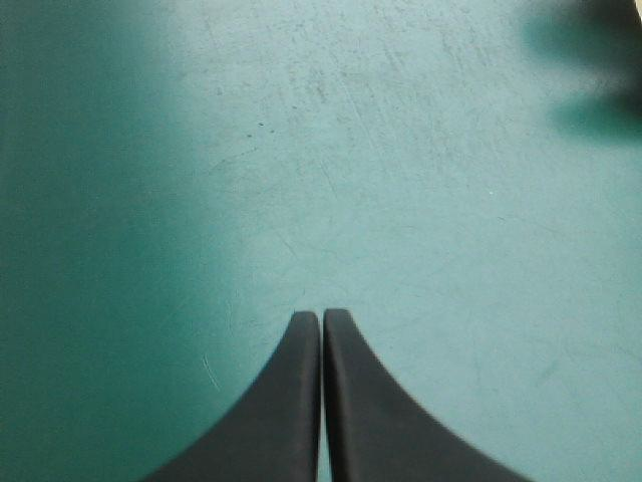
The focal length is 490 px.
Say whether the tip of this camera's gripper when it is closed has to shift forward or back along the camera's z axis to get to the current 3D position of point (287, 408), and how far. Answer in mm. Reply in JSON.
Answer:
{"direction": "back", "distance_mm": 44}

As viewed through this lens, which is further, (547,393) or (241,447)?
(547,393)

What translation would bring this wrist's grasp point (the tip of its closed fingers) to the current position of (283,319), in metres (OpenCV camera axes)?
(-0.020, 0.025, 0.150)

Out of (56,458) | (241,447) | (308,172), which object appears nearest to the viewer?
(241,447)

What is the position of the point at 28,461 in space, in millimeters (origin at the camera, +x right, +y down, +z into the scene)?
(-132, 113, 230)

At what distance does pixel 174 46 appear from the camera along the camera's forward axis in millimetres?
361

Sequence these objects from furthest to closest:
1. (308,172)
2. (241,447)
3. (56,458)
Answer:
(308,172), (56,458), (241,447)

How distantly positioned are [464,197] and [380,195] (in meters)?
0.054

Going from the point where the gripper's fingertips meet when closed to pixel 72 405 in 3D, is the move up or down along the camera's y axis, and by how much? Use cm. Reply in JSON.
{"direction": "down", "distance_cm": 6.0}

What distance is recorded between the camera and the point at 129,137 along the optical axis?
0.321 m

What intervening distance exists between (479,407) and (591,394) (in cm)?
6.0

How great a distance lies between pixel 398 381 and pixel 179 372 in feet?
0.368

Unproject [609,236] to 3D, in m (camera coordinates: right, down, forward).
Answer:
(0.180, 0.012, 0.307)

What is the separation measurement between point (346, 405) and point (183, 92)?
0.304 meters

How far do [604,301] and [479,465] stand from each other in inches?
10.56

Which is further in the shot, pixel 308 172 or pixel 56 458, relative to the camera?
pixel 308 172

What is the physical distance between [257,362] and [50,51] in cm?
26.3

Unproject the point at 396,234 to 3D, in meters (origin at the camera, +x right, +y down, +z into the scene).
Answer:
(0.048, 0.011, 0.299)

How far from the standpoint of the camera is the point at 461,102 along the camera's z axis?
1.165 ft

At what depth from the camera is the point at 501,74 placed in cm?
37.1

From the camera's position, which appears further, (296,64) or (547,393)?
(296,64)

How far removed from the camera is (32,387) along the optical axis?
0.246 metres

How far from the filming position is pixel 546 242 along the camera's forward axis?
11.92 inches

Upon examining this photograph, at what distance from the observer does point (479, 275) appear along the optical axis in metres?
0.289

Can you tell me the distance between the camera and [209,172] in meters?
0.313

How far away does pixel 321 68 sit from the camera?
36.2 centimetres

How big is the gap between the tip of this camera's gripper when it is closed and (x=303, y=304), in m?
0.156
